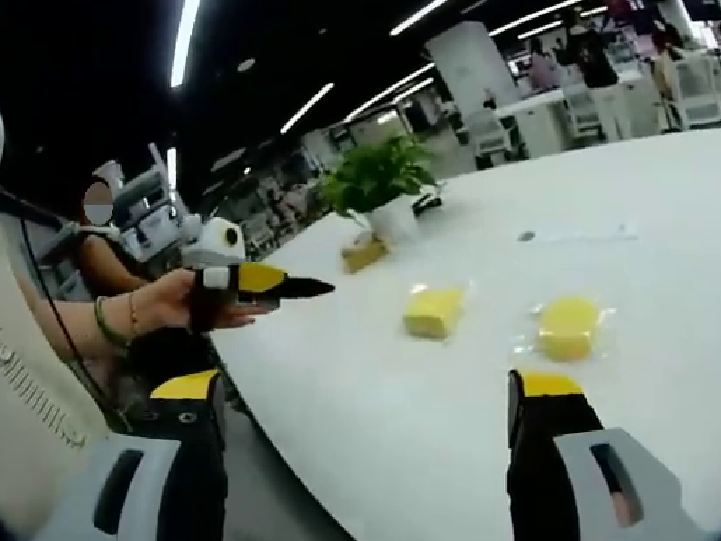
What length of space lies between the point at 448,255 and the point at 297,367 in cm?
42.2

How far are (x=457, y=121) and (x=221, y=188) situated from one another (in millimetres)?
4727

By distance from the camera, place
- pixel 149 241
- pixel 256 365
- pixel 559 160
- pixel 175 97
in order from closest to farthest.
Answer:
pixel 256 365 → pixel 559 160 → pixel 149 241 → pixel 175 97

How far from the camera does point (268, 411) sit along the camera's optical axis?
0.496m

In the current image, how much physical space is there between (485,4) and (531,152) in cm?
391.3

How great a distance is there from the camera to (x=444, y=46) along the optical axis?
430.5cm

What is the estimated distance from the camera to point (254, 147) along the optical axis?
16.403ft

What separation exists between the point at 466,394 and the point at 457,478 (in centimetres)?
11.6

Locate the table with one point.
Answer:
[671,223]

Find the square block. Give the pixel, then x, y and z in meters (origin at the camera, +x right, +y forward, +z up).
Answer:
[434, 311], at (0.116, 0.455, -0.066)

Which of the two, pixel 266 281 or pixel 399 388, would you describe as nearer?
pixel 266 281

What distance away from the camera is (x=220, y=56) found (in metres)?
2.458

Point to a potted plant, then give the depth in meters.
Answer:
(377, 181), 0.806 meters

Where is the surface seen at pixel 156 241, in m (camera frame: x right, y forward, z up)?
(-1.707, 2.043, 0.203)

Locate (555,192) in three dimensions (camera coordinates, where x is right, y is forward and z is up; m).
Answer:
(0.510, 0.635, 0.193)

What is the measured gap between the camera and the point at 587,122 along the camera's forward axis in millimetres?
1950

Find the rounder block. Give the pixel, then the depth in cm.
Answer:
[569,327], 27.8 cm

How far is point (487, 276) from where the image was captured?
52.2 cm

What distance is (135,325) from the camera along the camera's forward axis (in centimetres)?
29.6

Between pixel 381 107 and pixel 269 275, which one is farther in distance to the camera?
pixel 381 107

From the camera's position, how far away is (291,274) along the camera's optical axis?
1244 millimetres
